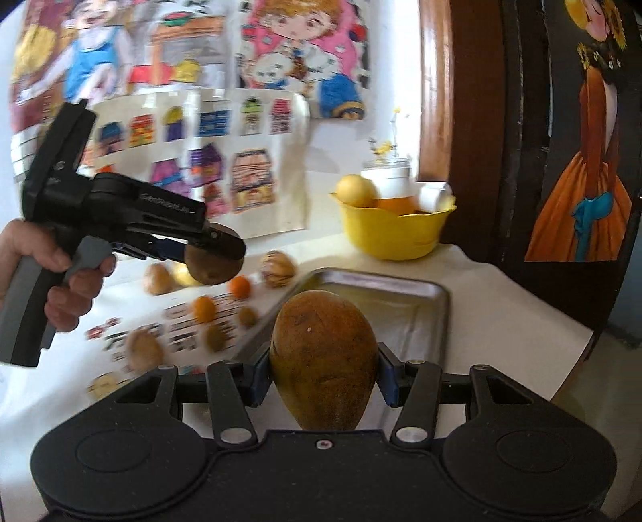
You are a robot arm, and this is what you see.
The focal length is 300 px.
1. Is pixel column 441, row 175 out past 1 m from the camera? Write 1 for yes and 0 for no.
0
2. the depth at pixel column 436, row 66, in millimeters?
It's about 422 mm away.
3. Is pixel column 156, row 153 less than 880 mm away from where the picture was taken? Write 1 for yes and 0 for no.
1
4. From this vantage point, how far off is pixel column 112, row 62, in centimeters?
Depth: 27.0 cm.
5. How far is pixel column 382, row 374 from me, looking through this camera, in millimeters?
Its depth is about 111 mm.
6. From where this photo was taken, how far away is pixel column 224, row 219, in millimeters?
About 473 mm.
